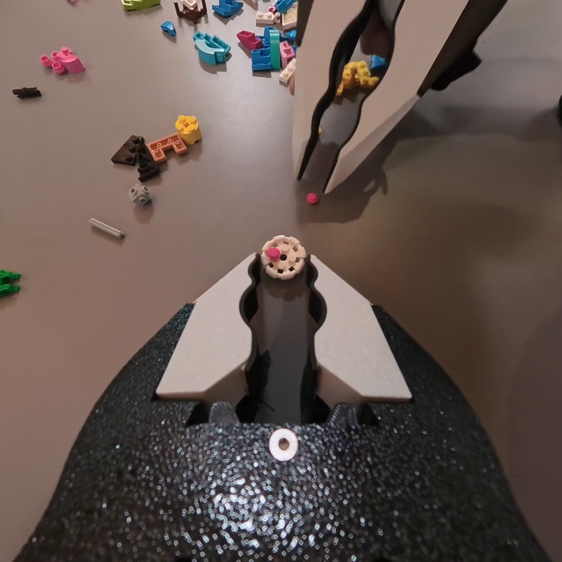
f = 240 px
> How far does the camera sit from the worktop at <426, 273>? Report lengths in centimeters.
Estimated at 15.8 cm.
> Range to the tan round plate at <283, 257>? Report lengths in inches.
Approximately 6.0 in.
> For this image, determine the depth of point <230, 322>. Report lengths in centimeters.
Maybe 8.6 cm.
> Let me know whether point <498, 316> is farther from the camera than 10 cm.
yes
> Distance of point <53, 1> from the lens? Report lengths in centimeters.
It's roughly 21.0 cm from the lens.
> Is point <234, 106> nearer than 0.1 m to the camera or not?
no
